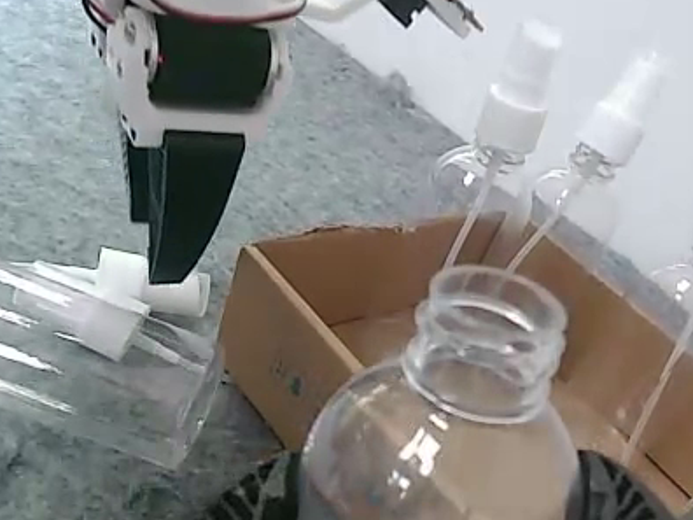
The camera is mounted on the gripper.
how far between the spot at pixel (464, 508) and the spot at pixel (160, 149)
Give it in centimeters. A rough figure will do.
16 cm

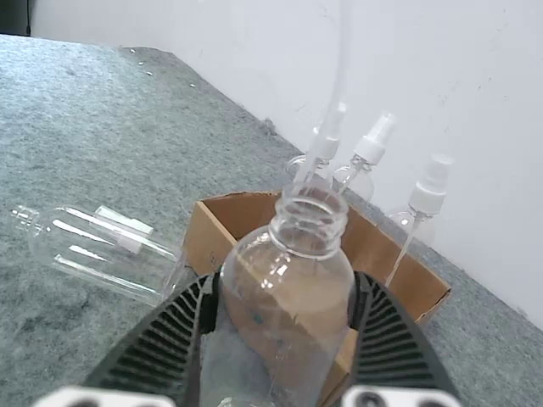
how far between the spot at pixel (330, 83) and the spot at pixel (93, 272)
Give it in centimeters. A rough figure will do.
40 cm

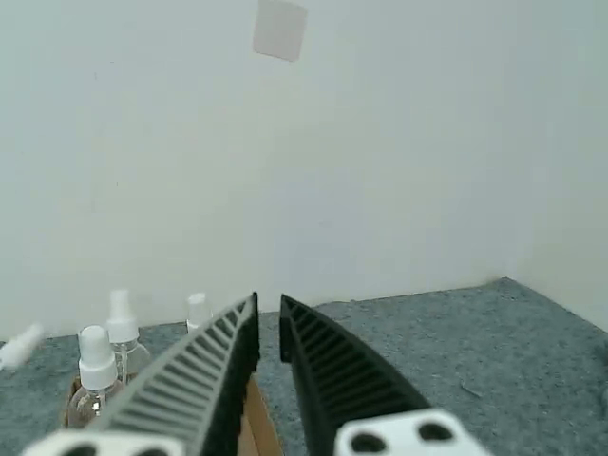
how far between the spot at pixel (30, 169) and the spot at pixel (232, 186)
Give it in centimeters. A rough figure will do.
21 cm

